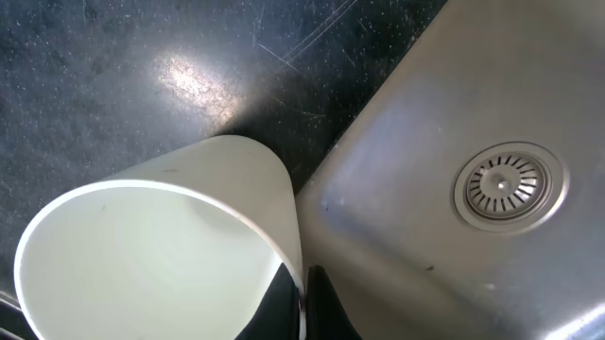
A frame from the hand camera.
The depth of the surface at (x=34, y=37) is 14.6 cm.
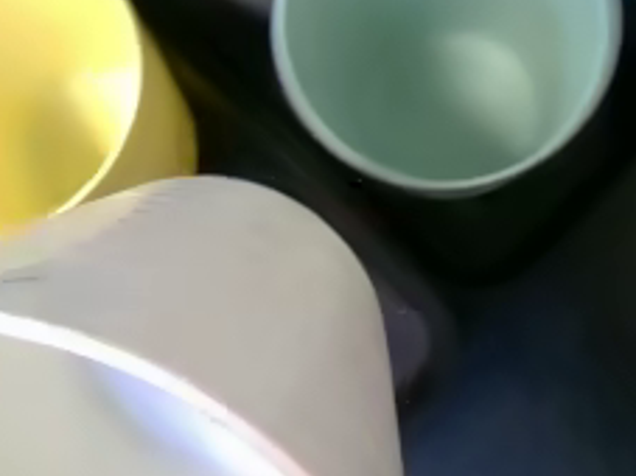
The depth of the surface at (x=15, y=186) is 26.8 cm.
